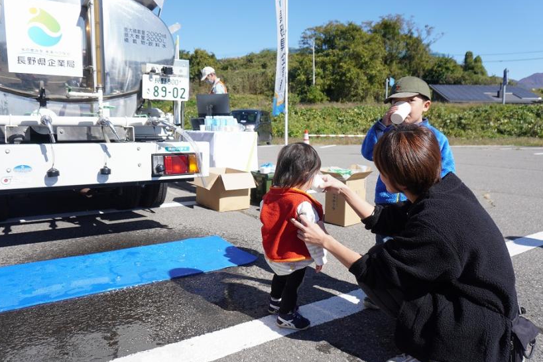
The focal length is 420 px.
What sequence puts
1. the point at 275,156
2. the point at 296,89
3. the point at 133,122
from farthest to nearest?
the point at 296,89, the point at 275,156, the point at 133,122

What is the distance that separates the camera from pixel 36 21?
3900 millimetres

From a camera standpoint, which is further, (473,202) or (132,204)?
(132,204)

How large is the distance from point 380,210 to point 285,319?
934 millimetres

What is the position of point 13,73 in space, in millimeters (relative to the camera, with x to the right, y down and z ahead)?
(-2403, -999, 3941)

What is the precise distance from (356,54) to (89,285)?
137 feet

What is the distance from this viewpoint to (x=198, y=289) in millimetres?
3365

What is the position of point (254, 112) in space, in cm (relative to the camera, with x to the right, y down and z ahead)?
(-72, -299, 1817)

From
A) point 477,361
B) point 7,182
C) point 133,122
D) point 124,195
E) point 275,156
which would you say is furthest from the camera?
point 275,156

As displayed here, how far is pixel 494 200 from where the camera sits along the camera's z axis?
7.01 m

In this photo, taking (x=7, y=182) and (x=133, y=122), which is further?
(x=133, y=122)

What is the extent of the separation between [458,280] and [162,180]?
9.81ft

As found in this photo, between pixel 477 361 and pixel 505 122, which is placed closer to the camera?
pixel 477 361

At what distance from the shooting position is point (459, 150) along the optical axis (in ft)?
57.6

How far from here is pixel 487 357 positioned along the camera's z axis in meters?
1.89

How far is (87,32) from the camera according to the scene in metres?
4.19

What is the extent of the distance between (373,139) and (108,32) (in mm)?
2992

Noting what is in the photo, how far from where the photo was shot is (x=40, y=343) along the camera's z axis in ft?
8.49

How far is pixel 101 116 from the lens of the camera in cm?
408

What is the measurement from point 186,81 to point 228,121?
102 inches

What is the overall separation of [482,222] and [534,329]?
0.63 meters

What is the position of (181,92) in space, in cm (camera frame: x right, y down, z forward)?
(-101, -100, 472)

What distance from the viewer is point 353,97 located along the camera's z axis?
135 feet
